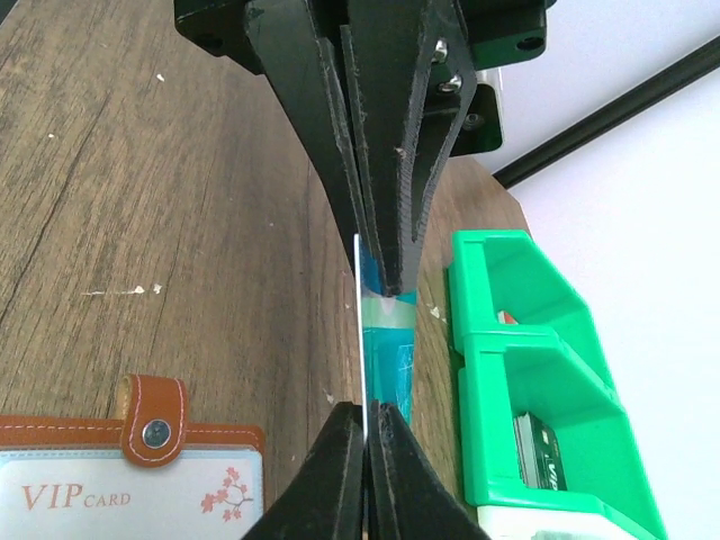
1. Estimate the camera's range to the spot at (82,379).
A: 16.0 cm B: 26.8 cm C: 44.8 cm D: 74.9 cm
A
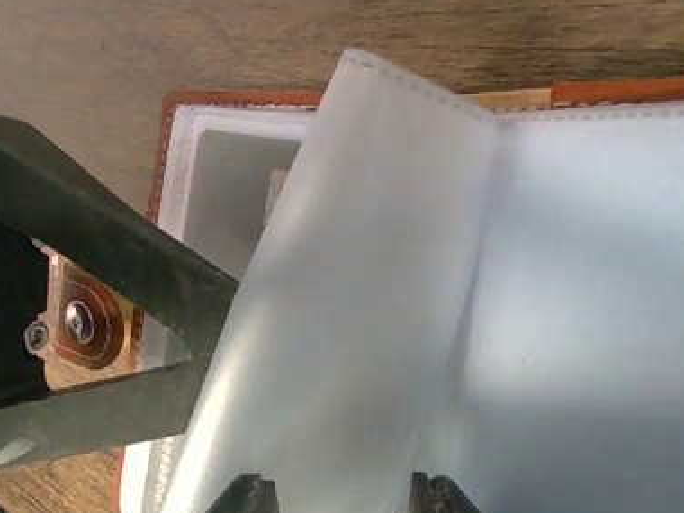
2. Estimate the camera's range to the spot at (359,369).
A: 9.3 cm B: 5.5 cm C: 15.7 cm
A
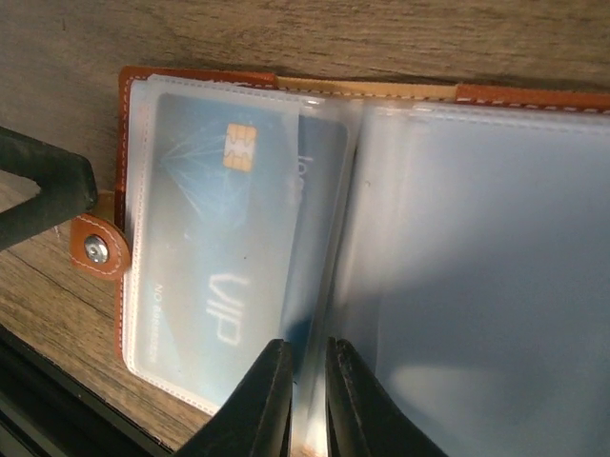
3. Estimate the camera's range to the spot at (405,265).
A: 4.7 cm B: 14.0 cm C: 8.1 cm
C
